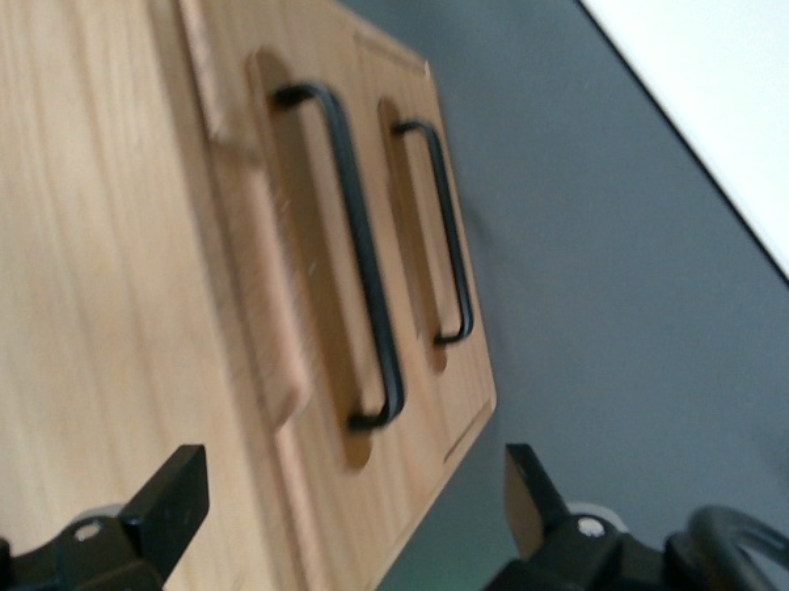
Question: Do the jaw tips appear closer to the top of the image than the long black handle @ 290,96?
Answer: No.

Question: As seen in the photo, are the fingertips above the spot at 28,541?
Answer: Yes.

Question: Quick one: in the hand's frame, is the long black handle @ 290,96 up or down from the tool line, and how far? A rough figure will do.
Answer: Up 0.13 metres.

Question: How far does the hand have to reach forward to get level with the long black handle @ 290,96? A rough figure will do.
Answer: About 0.09 metres.

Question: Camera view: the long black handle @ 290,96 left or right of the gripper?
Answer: Left.

